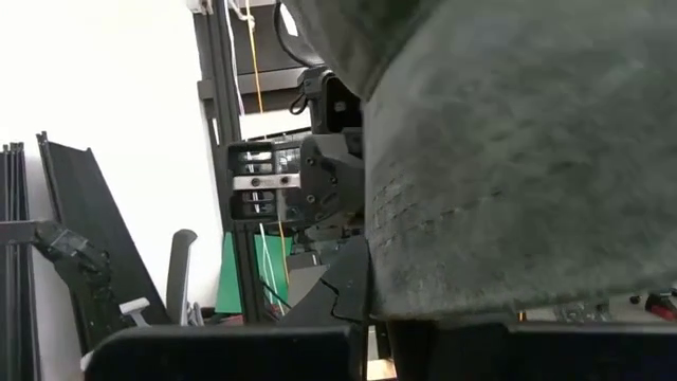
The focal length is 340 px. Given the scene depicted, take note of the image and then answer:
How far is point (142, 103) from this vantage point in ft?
11.013

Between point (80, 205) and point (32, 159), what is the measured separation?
441 mm

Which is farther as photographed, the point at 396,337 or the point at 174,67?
the point at 174,67

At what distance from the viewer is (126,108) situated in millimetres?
3265

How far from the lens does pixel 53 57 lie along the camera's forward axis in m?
2.886

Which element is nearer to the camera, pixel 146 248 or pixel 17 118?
pixel 17 118

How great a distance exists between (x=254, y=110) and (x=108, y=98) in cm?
136.5

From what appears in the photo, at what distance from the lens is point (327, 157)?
224mm

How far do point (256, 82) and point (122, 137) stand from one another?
140.6 cm

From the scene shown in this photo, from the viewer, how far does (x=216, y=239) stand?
145.22 inches

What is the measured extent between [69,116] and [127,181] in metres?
0.705

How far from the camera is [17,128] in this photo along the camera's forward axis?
2684 millimetres

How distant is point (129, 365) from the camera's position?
0.118 ft

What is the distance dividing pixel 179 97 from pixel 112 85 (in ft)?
1.955

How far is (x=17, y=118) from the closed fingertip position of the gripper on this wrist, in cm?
371.3

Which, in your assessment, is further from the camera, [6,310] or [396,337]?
[6,310]

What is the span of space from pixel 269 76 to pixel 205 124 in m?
0.870

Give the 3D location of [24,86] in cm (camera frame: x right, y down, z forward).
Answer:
(-259.0, -84.0, 274.7)

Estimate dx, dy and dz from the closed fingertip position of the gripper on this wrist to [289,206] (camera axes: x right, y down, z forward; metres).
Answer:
(-0.051, -0.007, 0.138)

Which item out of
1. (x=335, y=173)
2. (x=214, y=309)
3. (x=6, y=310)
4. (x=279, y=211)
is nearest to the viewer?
(x=335, y=173)

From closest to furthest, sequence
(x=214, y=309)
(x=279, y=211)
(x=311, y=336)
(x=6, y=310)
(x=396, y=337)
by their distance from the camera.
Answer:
(x=311, y=336) → (x=396, y=337) → (x=279, y=211) → (x=6, y=310) → (x=214, y=309)

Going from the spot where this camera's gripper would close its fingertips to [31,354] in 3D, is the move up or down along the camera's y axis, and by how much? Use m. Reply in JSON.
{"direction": "down", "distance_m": 1.094}

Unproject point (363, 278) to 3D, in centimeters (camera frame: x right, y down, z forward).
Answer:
(0.4, 1.9, 7.5)

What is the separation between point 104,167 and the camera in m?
3.122

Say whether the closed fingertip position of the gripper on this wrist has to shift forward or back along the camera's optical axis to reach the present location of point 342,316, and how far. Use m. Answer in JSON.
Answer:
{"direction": "back", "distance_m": 0.049}

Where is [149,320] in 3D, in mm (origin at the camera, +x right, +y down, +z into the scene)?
(-1110, 737, 1933)

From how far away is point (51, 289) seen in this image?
2.510m
